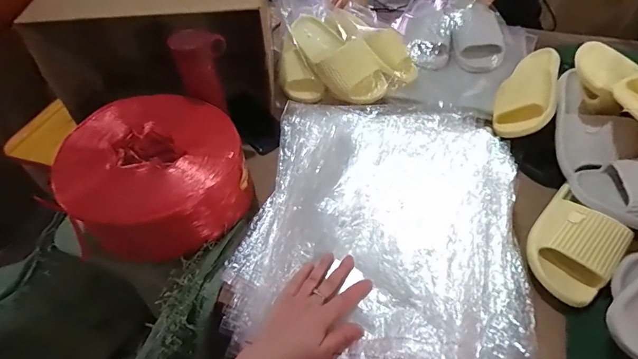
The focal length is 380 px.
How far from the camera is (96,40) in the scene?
0.70 metres

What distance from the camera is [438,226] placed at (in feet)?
1.75

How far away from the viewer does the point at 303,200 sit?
0.58 metres

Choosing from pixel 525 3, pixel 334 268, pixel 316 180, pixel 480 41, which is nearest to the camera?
pixel 334 268

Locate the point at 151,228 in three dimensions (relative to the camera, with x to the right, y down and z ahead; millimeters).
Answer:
(-243, 71, 546)

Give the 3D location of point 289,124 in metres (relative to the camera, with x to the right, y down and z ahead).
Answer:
(-0.049, -0.090, 0.617)

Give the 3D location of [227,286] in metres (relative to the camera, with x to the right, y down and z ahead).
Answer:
(-0.136, 0.159, 0.560)

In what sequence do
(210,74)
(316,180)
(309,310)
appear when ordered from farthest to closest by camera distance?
(210,74) → (316,180) → (309,310)

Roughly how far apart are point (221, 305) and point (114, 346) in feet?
2.48

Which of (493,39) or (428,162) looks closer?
(428,162)

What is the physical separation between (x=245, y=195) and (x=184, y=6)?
39.5 cm

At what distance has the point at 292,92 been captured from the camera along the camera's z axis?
0.85 m

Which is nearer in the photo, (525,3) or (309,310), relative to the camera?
(309,310)

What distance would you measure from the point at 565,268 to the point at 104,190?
0.69 metres

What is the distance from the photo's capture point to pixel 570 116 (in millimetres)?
647

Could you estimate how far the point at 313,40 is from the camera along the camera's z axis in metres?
0.79

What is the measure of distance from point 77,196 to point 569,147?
2.564 ft

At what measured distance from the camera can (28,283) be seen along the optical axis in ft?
2.50

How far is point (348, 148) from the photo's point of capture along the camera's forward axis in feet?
2.05

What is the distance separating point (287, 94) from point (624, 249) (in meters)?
0.66

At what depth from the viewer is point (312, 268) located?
0.54 meters

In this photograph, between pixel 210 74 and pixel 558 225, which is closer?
pixel 558 225

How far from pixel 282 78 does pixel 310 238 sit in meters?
0.45
